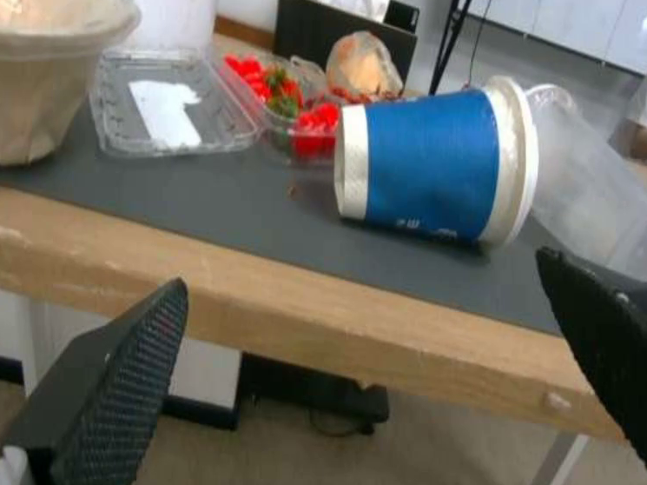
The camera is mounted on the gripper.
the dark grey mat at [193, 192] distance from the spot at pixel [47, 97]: 8.0 centimeters.
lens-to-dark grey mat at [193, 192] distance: 24.9 centimeters.
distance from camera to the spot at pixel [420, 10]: 260.5 centimeters.
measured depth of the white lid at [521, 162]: 24.7 centimeters.
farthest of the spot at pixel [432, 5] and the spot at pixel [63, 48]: The spot at pixel [432, 5].
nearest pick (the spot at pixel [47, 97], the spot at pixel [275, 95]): The spot at pixel [47, 97].
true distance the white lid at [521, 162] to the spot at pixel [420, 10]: 262.2 centimeters.
